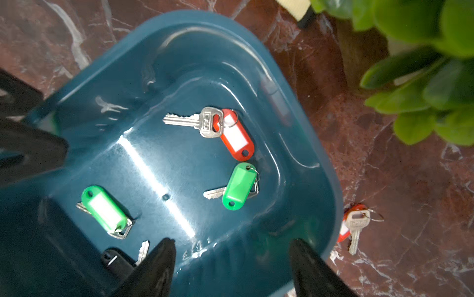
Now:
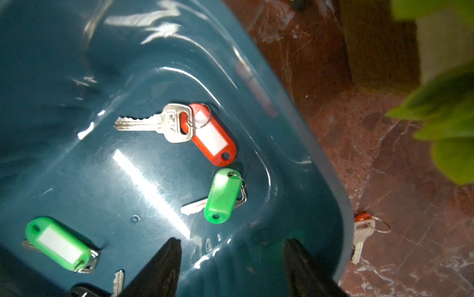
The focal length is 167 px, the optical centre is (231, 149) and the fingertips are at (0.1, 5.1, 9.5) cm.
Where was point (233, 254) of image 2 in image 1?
[243, 239]
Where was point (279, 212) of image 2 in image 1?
[285, 207]
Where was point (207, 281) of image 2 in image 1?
[218, 261]
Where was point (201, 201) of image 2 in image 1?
[221, 188]
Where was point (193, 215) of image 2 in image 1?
[213, 200]
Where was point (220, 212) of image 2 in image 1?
[236, 200]
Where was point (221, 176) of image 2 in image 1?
[240, 169]
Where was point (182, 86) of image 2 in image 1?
[217, 95]
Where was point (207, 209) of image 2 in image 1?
[225, 196]
